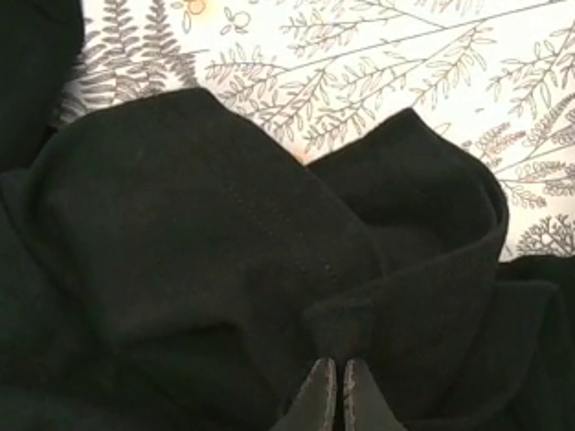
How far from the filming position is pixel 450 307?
18.4cm

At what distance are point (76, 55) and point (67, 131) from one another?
88 mm

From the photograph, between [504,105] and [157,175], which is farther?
[504,105]

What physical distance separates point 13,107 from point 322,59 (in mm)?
124

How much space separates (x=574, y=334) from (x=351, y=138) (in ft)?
0.362

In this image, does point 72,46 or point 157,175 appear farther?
point 72,46

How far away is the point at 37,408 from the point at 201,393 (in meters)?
0.047

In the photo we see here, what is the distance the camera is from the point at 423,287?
0.585ft

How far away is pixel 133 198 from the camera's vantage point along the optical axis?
21.2 centimetres

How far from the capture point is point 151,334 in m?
0.197

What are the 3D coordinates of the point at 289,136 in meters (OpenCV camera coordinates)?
(0.001, -0.030, 0.288)

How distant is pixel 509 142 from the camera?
0.876 ft

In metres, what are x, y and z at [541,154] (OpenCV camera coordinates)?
(0.094, -0.022, 0.264)

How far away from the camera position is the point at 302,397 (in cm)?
11.9

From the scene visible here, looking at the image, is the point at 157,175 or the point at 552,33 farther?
the point at 552,33

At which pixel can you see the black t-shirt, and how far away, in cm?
(182, 239), 20.4 cm

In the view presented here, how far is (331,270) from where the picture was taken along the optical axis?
19.4 centimetres

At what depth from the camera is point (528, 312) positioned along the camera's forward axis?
0.666 feet
